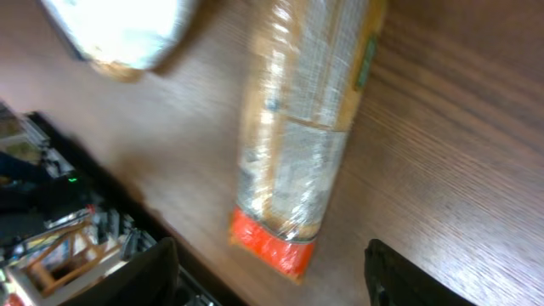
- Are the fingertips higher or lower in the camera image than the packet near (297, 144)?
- Lower.
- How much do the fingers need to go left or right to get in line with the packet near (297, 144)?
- Right 0.02 m.
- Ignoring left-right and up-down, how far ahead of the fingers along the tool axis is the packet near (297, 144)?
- Around 0.09 m.
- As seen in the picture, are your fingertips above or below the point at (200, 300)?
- Above.
